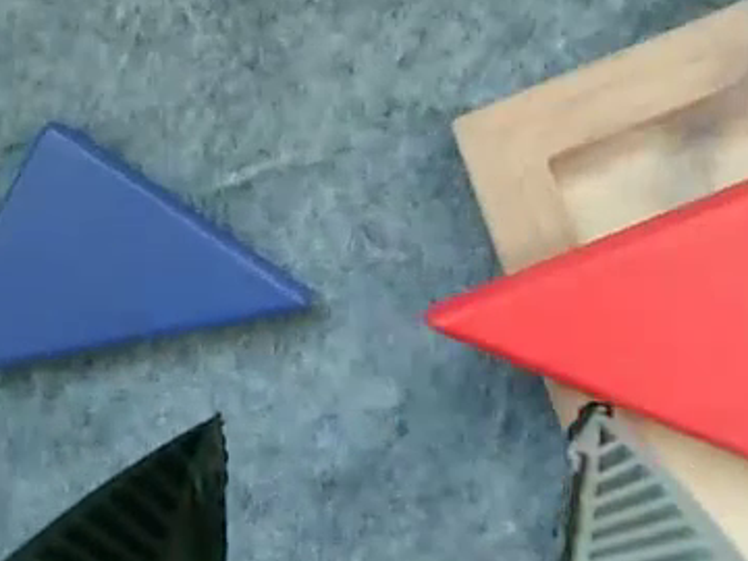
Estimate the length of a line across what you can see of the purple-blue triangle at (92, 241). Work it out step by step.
Real span: about 3.2 cm
Edges: (71, 130), (113, 344)
Span in the image = sqrt((113 - 71)^2 + (344 - 130)^2) = 218 px
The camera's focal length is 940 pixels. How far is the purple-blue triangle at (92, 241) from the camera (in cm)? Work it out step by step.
Distance = focal length * real span / span in the image = 940 * 3.2 / 218 = 13.8 cm
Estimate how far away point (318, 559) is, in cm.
14.5
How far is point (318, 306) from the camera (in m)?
0.142
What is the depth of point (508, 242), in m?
0.127
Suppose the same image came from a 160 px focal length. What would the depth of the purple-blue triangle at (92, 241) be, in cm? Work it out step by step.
Distance = focal length * real span / span in the image = 160 * 3.2 / 218 = 2.3 cm
